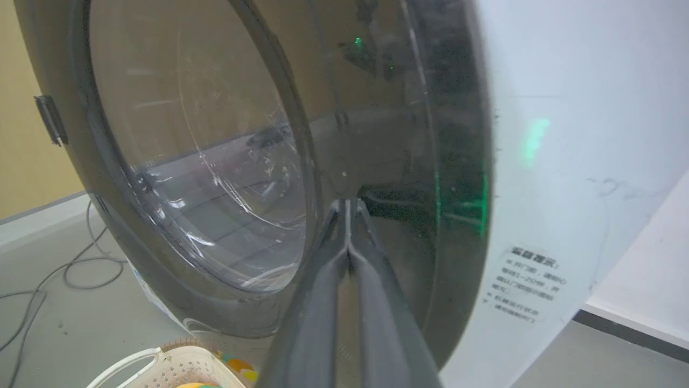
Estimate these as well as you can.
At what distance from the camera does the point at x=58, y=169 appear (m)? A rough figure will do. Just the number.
0.79
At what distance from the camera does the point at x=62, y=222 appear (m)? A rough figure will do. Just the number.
0.82
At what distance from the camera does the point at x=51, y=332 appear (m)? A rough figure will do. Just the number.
0.53
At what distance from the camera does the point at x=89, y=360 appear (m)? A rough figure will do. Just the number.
0.49
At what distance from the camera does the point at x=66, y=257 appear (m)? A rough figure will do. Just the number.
0.70
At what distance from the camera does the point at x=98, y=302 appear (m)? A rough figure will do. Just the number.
0.60
